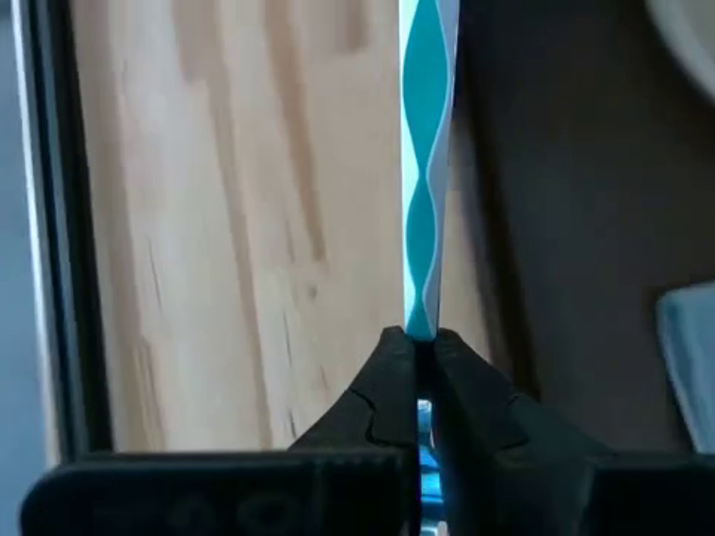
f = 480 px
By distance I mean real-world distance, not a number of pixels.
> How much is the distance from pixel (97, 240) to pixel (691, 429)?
33 centimeters
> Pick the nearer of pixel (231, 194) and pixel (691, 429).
Pixel (691, 429)
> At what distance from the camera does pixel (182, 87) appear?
29 centimeters
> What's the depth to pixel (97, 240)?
30 centimeters
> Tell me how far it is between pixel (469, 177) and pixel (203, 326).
17 centimeters
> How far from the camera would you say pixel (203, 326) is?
27 centimeters
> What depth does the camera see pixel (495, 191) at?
24 centimeters
